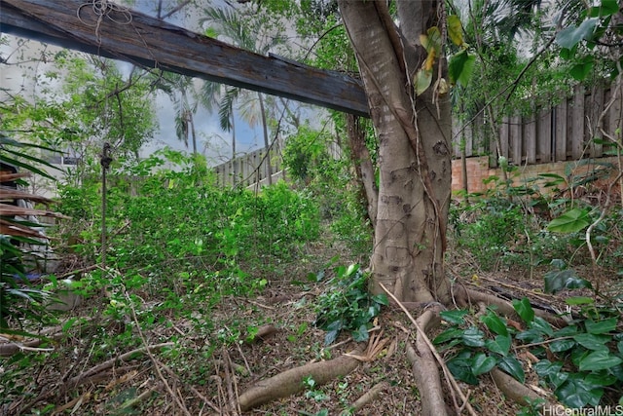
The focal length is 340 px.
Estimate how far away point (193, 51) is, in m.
2.030
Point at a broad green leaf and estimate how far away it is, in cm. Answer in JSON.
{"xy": [564, 281], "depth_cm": 211.2}
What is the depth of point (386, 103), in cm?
228.2
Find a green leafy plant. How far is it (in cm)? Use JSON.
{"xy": [348, 304], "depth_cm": 231.8}
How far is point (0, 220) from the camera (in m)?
1.227
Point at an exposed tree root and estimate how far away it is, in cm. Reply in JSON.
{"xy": [296, 380], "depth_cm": 186.8}
